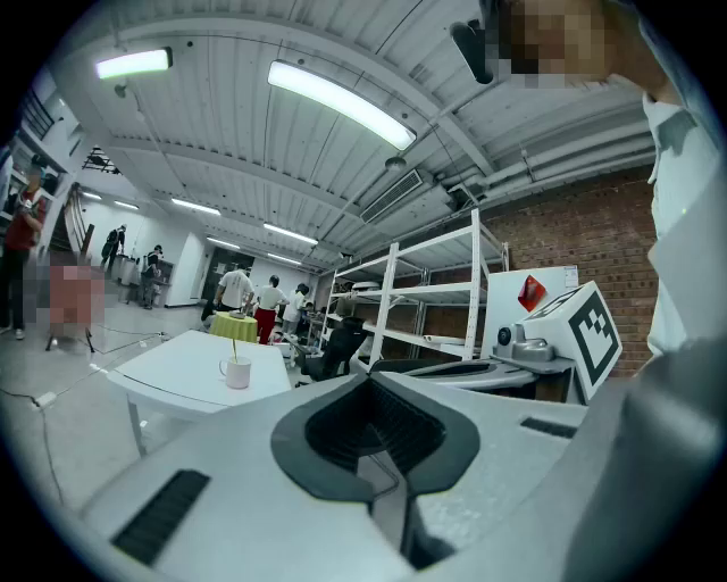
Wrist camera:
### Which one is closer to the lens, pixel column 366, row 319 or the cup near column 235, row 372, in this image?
cup near column 235, row 372

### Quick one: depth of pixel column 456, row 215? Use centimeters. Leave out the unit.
190

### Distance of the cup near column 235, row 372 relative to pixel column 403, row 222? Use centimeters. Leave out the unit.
263

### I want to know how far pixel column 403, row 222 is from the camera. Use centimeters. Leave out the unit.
249

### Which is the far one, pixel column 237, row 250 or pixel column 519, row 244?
pixel column 237, row 250

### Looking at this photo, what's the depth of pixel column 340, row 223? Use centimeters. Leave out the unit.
354

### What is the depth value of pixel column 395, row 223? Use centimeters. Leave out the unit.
257

